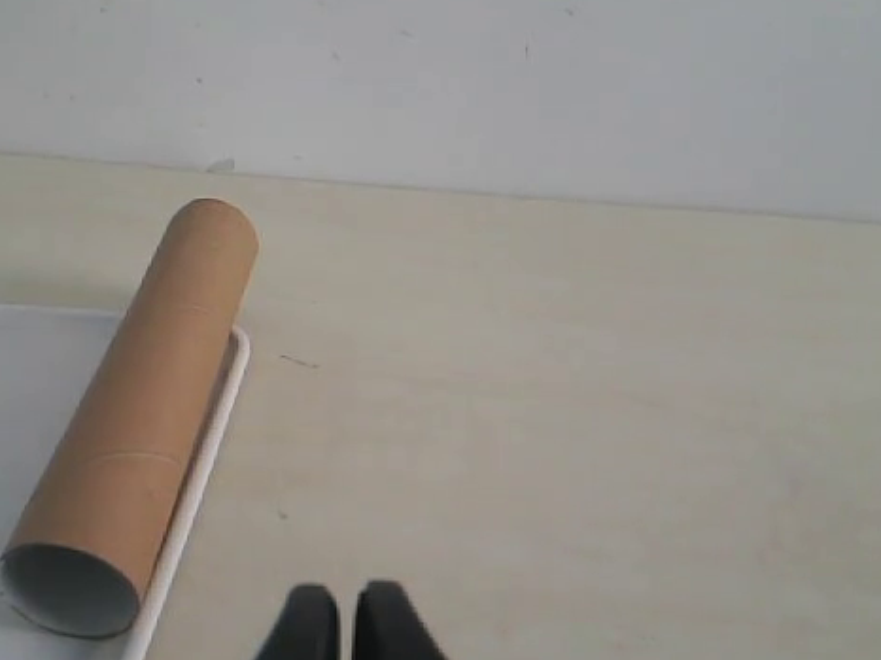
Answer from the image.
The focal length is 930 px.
- the brown cardboard tube seen at [95, 496] physical width: 0.048 metres
- depth at the brown cardboard tube seen at [95, 496]: 0.329 metres
